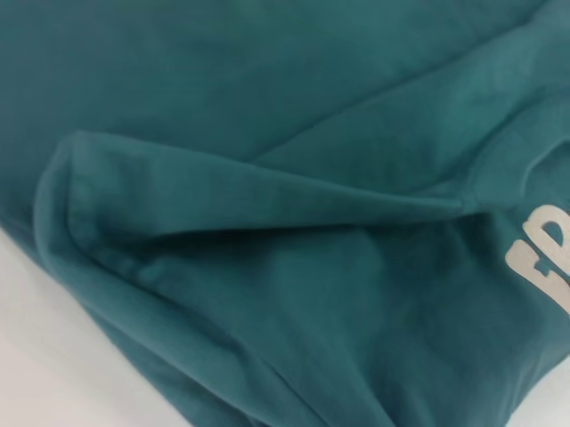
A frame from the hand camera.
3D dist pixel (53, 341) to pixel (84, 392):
0.9 inches.
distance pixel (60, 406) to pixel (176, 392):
1.6 inches.
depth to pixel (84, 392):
7.7 inches.
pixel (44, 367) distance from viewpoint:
7.8 inches.
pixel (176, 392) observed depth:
8.0 inches.
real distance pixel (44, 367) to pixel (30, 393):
0.4 inches.
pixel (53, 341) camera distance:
7.9 inches.
